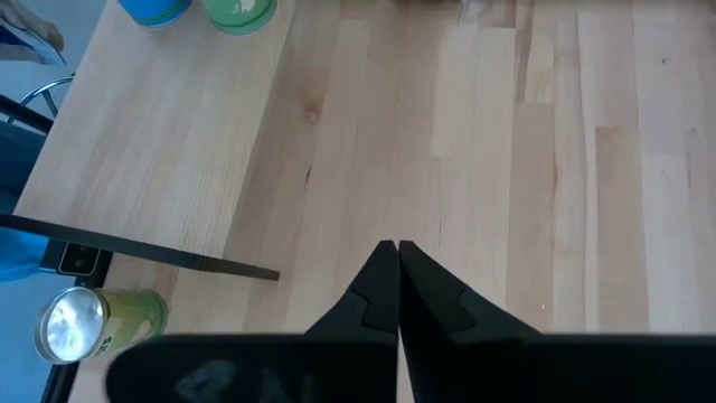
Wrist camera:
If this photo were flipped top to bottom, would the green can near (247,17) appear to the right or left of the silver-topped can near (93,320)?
right

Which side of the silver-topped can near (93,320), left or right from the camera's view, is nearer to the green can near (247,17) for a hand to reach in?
right

